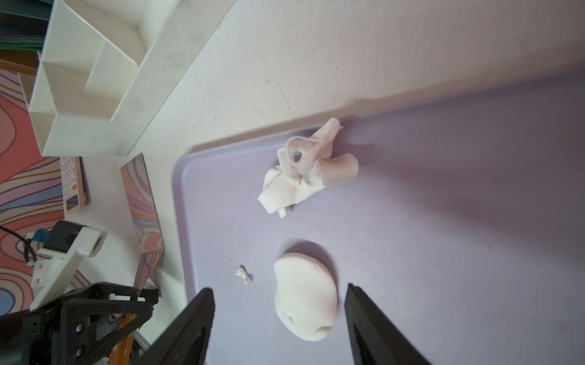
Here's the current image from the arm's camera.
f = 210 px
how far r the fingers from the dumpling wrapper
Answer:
About 0.096 m from the dumpling wrapper.
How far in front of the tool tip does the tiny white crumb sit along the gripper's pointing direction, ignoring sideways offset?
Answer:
Roughly 0.089 m ahead of the tips.
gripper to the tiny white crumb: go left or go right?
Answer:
Left, no doubt.
